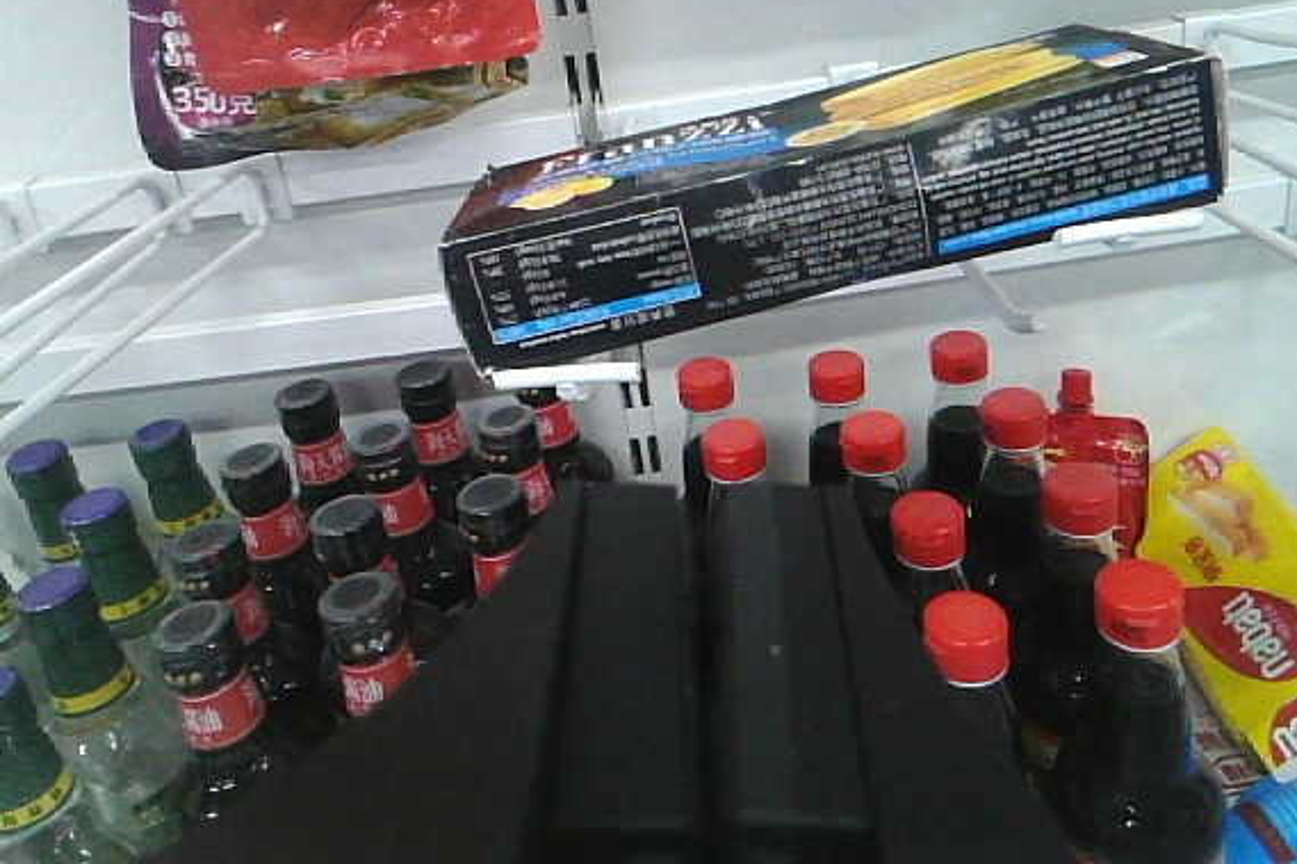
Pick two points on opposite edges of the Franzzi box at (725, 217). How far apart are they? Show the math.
Physical size ≈ 19.5 cm
Edges: (444, 287), (1223, 95)
Size in the image = √((1223 - 444)² + (287 - 95)²) = 802 px
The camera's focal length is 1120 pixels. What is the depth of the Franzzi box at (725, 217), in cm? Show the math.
Distance = focal length × physical size / size in the image = 1120 × 19.5 / 802 = 27.2 cm
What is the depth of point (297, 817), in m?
0.065
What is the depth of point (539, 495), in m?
0.606
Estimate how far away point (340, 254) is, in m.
0.630
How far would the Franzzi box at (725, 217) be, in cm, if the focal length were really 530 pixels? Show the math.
Distance = focal length × physical size / size in the image = 530 × 19.5 / 802 = 12.9 cm
